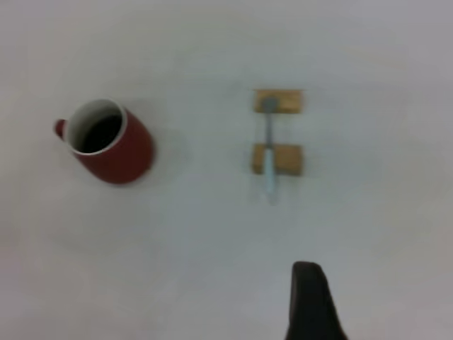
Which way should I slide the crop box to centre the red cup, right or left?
left
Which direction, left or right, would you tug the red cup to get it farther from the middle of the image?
left
